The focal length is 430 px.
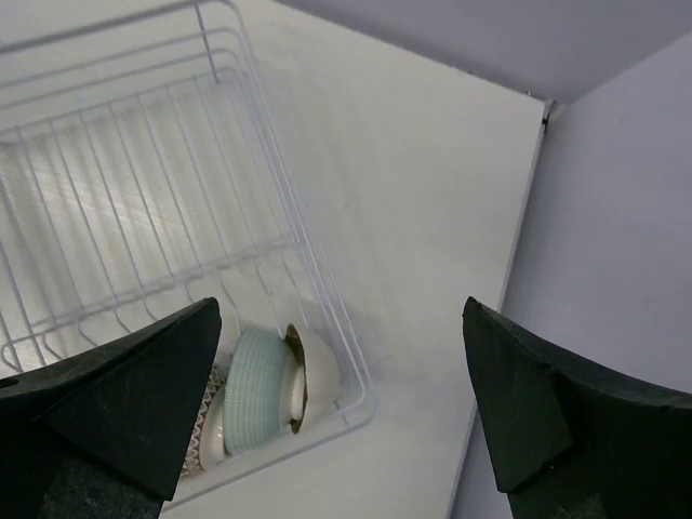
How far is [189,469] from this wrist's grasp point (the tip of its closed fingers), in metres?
0.28

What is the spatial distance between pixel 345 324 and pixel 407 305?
0.251 ft

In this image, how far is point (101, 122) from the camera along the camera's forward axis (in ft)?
1.48

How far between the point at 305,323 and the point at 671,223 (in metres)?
0.36

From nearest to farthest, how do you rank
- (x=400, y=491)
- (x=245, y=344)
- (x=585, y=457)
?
(x=585, y=457), (x=245, y=344), (x=400, y=491)

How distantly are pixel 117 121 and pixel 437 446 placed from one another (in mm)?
514

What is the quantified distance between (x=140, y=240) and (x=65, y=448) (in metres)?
0.42

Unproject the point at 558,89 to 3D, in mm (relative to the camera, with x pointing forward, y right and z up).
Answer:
(529, 256, 211)

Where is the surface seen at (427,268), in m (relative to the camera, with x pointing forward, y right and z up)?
(0.508, 0.087, -0.014)

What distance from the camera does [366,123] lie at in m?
0.50

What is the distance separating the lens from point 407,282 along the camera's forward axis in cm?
50.2

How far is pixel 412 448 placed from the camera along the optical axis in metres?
0.50

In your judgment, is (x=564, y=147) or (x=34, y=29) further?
(x=564, y=147)

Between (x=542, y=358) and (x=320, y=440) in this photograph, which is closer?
(x=542, y=358)

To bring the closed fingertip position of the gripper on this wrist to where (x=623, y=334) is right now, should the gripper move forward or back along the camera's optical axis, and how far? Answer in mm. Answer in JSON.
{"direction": "forward", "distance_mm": 223}

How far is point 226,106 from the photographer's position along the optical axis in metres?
0.47

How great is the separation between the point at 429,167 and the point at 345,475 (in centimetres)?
37.2

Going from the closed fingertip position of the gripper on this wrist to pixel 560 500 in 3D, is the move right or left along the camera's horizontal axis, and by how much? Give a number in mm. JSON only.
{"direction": "right", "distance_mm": 44}

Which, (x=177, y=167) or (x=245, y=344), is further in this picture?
(x=177, y=167)

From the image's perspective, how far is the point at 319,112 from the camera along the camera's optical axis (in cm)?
49.2

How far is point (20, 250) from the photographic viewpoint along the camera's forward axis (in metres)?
0.43

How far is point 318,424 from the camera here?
47.6 centimetres

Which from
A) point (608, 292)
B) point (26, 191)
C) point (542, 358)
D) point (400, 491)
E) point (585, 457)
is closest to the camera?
point (585, 457)

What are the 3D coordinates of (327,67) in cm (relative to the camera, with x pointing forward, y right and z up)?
(49.6, -3.2, 22.2)

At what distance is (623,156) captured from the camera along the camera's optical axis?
17.06 inches

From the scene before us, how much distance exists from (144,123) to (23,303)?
0.734ft

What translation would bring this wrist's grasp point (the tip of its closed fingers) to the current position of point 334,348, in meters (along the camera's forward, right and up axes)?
(0.334, -0.017, -0.086)
